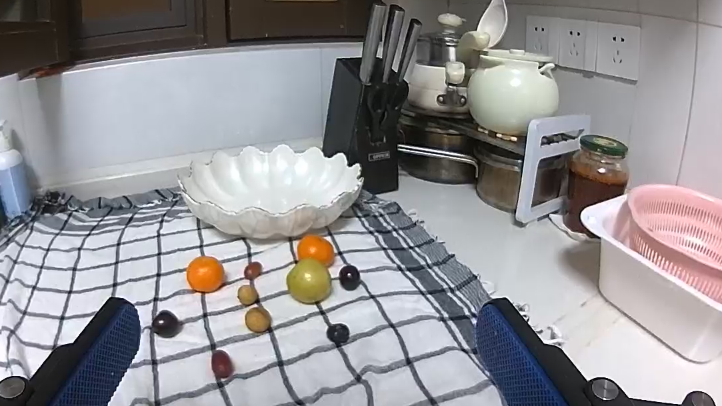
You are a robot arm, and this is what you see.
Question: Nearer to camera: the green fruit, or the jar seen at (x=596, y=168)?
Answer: The green fruit

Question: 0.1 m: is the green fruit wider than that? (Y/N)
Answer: N

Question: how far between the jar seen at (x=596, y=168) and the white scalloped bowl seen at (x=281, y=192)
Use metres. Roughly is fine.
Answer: About 0.52 m

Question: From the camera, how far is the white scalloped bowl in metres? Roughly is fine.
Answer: About 0.71 m

